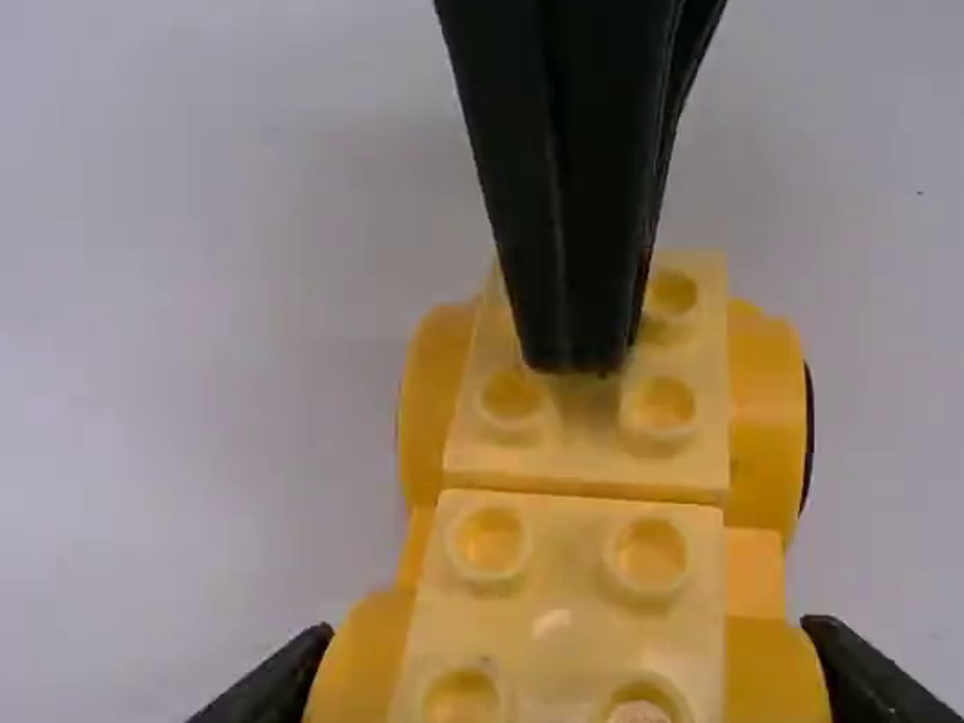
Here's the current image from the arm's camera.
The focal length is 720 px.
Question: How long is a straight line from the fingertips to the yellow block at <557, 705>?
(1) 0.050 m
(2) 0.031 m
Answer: (2)

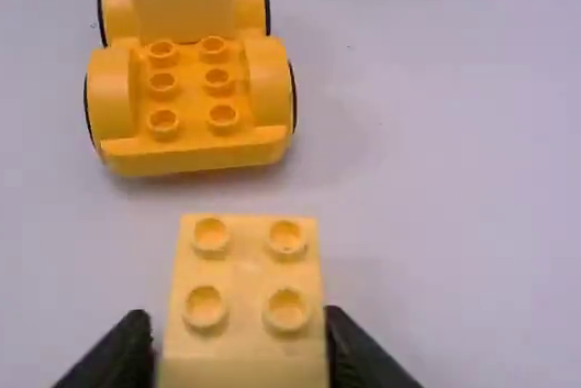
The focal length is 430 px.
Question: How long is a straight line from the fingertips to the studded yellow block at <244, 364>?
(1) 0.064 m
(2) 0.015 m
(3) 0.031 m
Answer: (2)

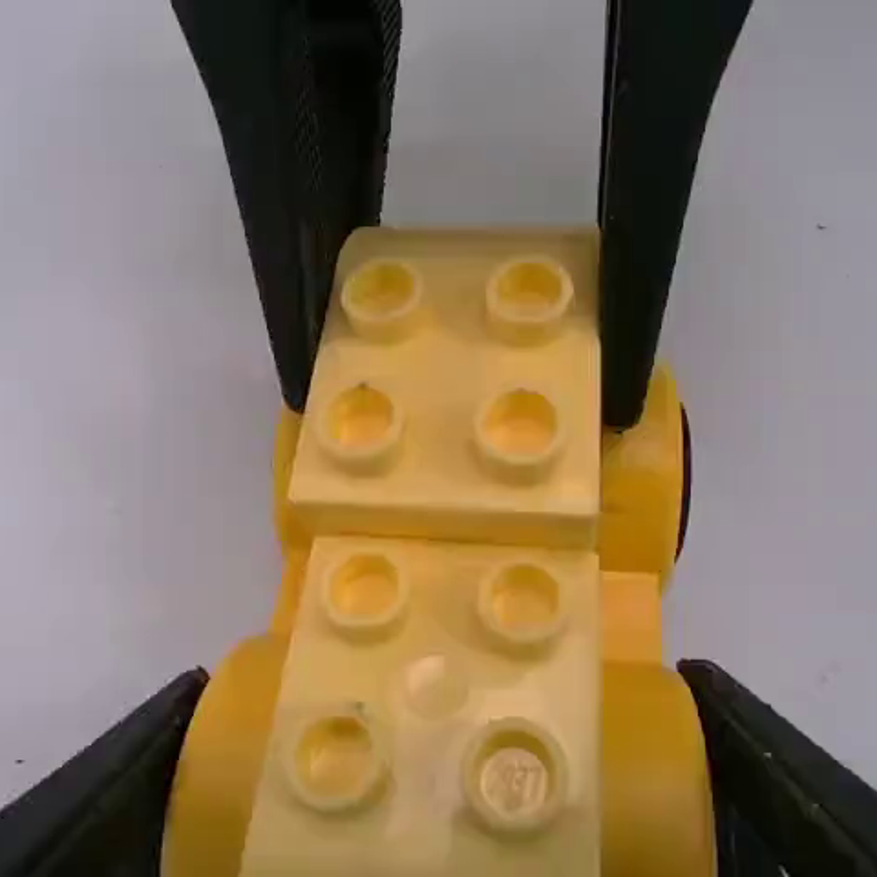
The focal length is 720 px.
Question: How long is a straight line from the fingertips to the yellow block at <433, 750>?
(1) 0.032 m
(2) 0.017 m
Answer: (1)

